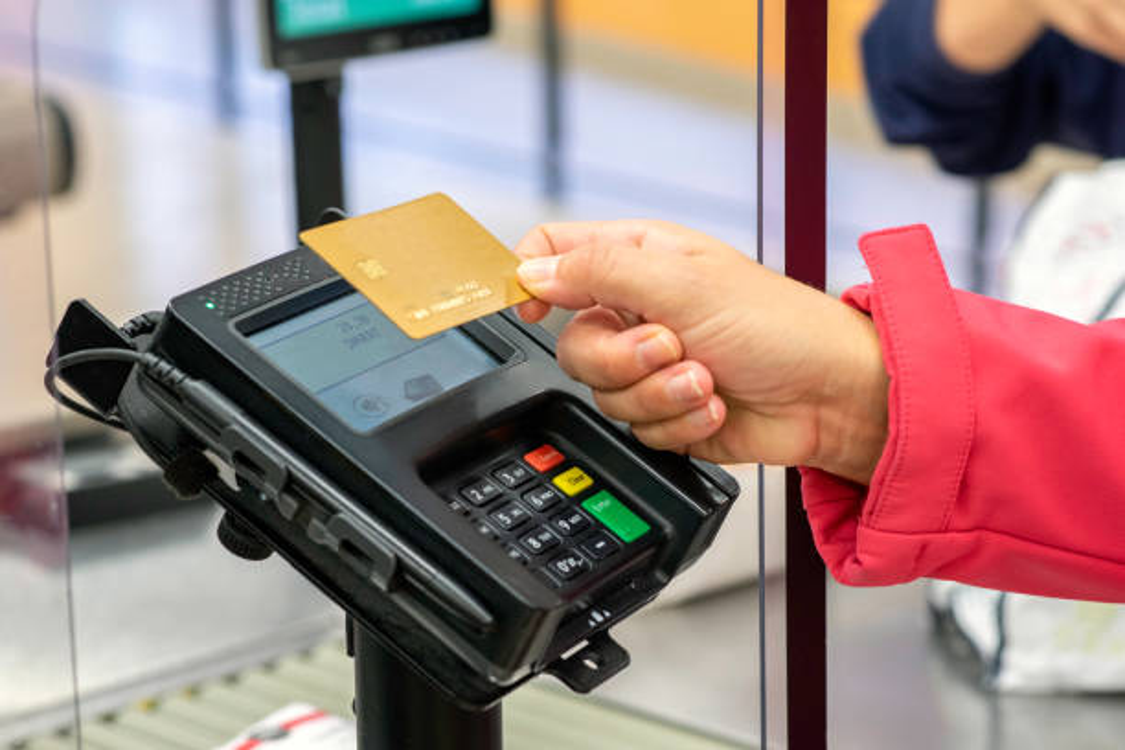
the gold credit card depth estimate = 89.3 centimeters
the jacket cuff distance from viewpoint = 93.6 centimeters
the credit card terminal camera depth = 87.0 centimeters
the spot at column 818, row 456 distance from viewpoint = 100.5 centimeters
direct distance the gold credit card at pixel column 421, row 263–the jacket cuff at pixel column 912, row 421 = 19.0 centimeters
the credit card terminal at pixel column 407, row 467 → the spot at column 793, row 30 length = 22.9 centimeters
straight-line distance the spot at column 782, row 105 to the spot at column 818, row 456 = 14.0 centimeters
